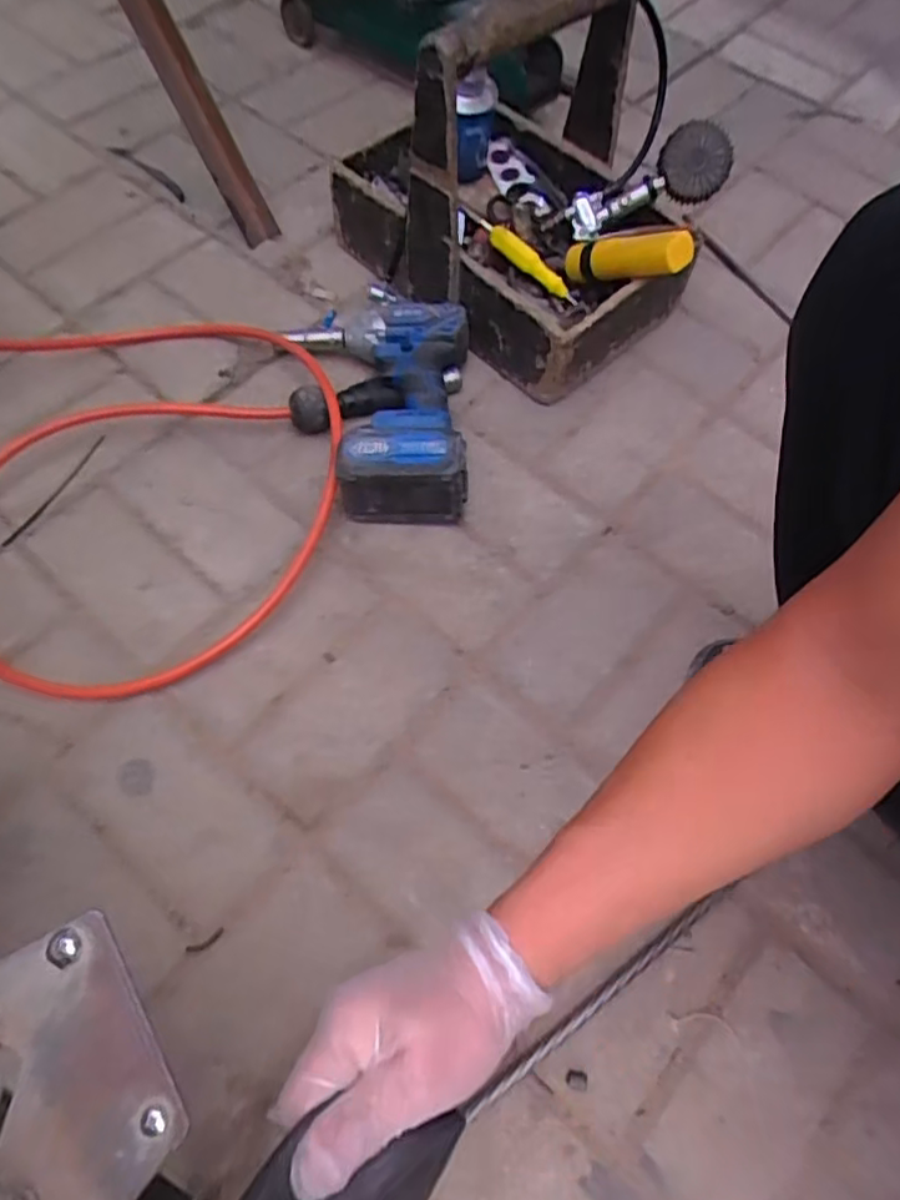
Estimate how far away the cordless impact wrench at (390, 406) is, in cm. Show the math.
Opposite edges: (375, 286), (375, 522)
True size across the line of sight ≈ 22.9 cm
Apparent size = 522 - 286 = 236 px
Focal length ≈ 720 px
Depth = focal length * true size / apparent size = 720 * 22.9 / 236 = 69.9 cm
